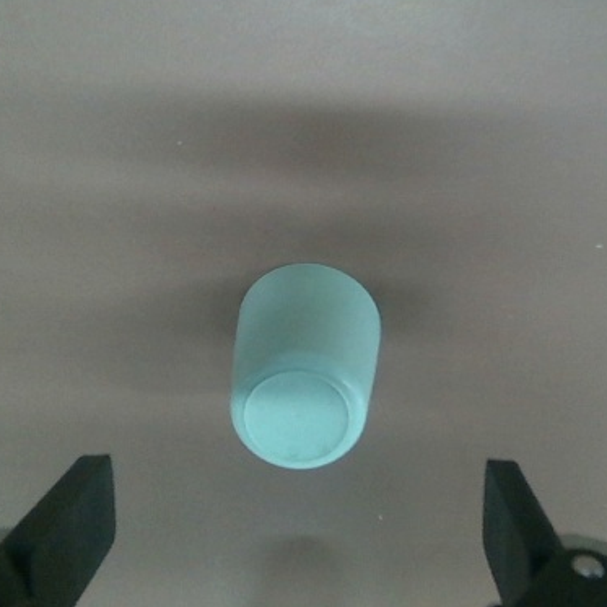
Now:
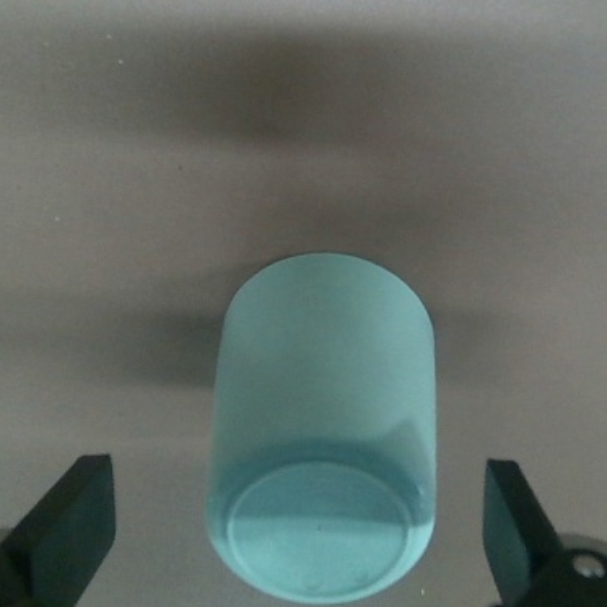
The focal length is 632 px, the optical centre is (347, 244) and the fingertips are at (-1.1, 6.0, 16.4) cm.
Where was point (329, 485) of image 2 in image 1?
[303, 386]
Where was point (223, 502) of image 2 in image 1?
[242, 397]
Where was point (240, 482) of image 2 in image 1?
[252, 383]
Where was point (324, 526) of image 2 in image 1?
[300, 414]
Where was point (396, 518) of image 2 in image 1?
[342, 408]
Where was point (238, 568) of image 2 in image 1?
[249, 441]
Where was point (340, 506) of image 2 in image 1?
[310, 400]
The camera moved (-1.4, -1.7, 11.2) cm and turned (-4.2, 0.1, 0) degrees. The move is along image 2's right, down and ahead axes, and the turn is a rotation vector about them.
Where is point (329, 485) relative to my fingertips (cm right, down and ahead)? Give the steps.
Same point in image 1: (303, 386)
Lens distortion: small
Without the rotation = (303, 386) rotated by (4.2, -0.1, 0) degrees = (302, 338)
Disparity in y = 338 - 485 = -147 px
Pixels from centre = 338 - 244 = 94 px
Depth = (focal length · move down - pixels from centre · move ahead) / disparity = (632 · (-1.7) - 94 · 11.2) / (-147) = (-1074.4 - 1052.8) / (-147) = -2127.2 / (-147) = 14.5 cm
Right of the camera = (x - centre x) · depth / focal length = (329 - 347) · 14.5 / 632 = -0.4 cm
Down from the camera = (y - centre y) · depth / focal length = (485 - 244) · 14.5 / 632 = 5.5 cm
From the fingertips = (right, down, depth) - fingertips = (-0.4, 5.5, 14.5) - (-1.1, 6.0, 16.4) = (0.7, -0.5, -1.9) cm
Between the fingers? yes
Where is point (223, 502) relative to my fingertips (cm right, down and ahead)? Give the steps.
Same point in image 1: (242, 397)
Lens distortion: small
Without the rotation = (242, 397) rotated by (4.2, -0.1, 0) degrees = (242, 349)
Disparity in y = 349 - 502 = -153 px
Pixels from centre = 349 - 244 = 105 px
Depth = (focal length · move down - pixels from centre · move ahead) / disparity = (632 · (-1.7) - 105 · 11.2) / (-153) = (-1074.4 - 1176) / (-153) = -2250.4 / (-153) = 14.7 cm
Right of the camera = (x - centre x) · depth / focal length = (223 - 347) · 14.7 / 632 = -2.9 cm
Down from the camera = (y - centre y) · depth / focal length = (502 - 244) · 14.7 / 632 = 6.0 cm
From the fingertips = (right, down, depth) - fingertips = (-2.9, 6.0, 14.7) - (-1.1, 6.0, 16.4) = (-1.8, 0.0, -1.7) cm
Between the fingers? yes
